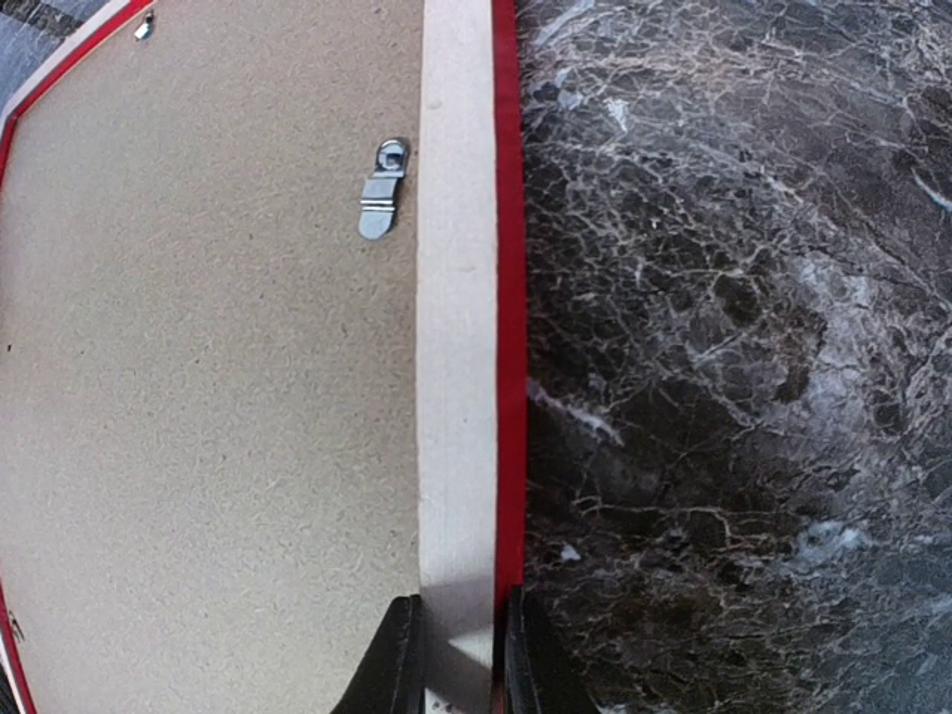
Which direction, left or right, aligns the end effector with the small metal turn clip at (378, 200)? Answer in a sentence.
In this image, the small metal turn clip at (378, 200) sits on the gripper's left.
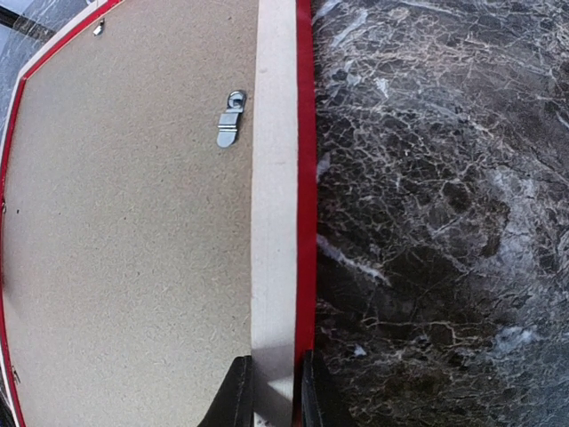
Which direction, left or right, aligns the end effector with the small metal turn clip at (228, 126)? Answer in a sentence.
In this image, the small metal turn clip at (228, 126) sits on the gripper's left.
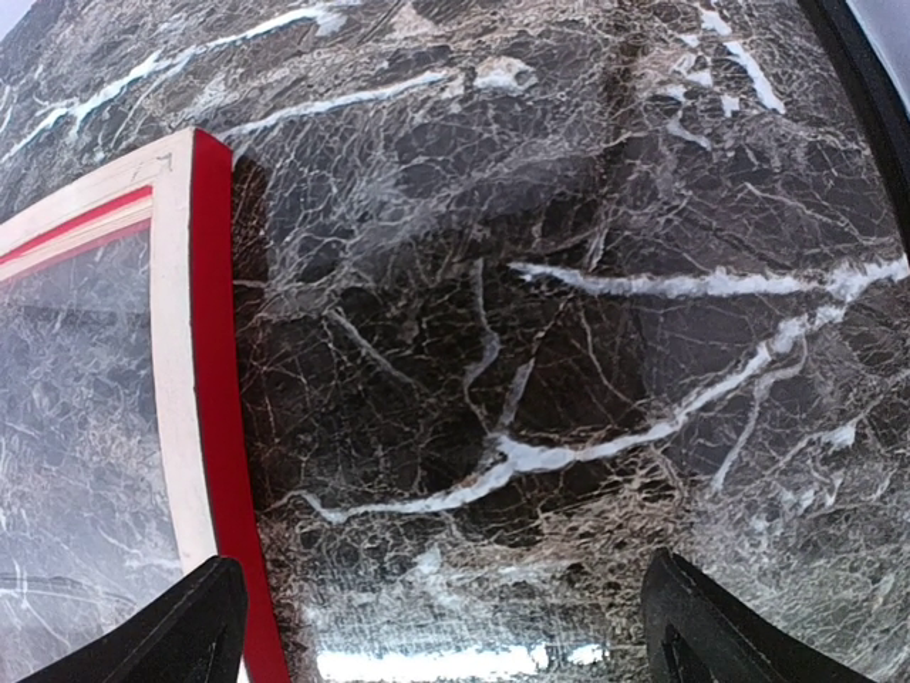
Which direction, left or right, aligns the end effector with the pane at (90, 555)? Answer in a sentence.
In this image, the pane at (90, 555) sits on the gripper's left.
